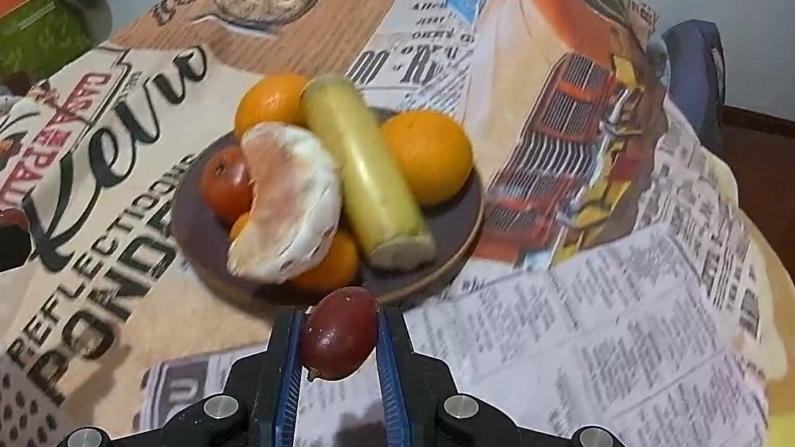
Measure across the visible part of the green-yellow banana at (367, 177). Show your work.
Physical span ≈ 11.7 cm
Endpoints: (323, 75), (408, 271)
Span in the image = √((408 - 323)² + (271 - 75)²) = 214 px
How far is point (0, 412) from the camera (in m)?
0.19
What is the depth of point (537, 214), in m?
0.25
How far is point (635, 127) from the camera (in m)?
0.30
